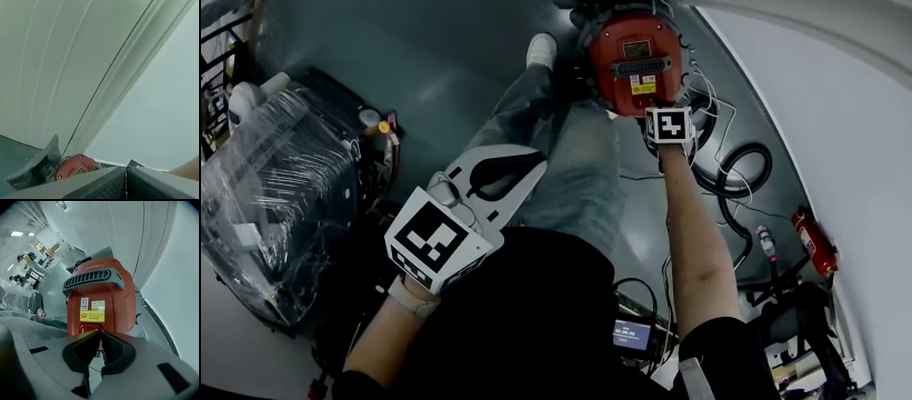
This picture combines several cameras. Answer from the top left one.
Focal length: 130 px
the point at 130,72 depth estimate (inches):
18
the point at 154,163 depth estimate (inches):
36
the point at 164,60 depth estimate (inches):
17
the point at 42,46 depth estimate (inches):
18
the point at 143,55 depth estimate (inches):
16
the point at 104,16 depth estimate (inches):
15
